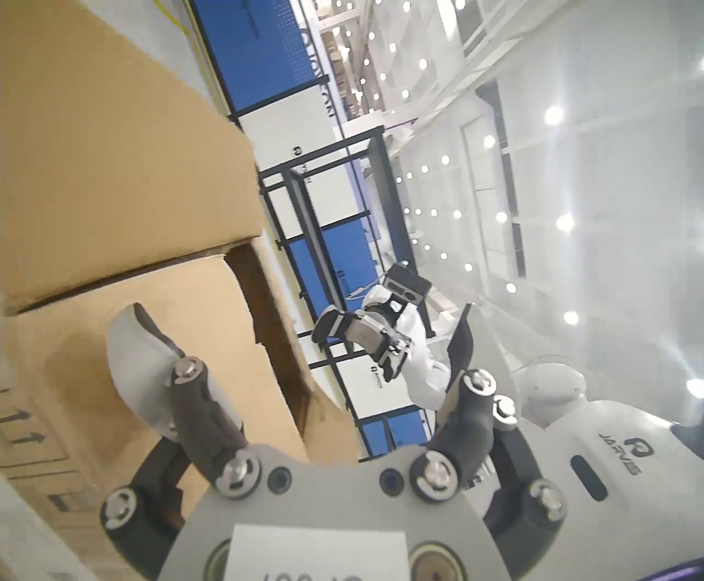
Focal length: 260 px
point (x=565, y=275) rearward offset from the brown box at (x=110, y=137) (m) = 3.92
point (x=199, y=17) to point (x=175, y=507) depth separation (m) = 2.18
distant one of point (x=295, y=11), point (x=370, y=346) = point (x=295, y=11)
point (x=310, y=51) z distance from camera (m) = 2.42
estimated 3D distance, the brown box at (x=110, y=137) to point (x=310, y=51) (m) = 3.24
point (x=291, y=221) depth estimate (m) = 3.01
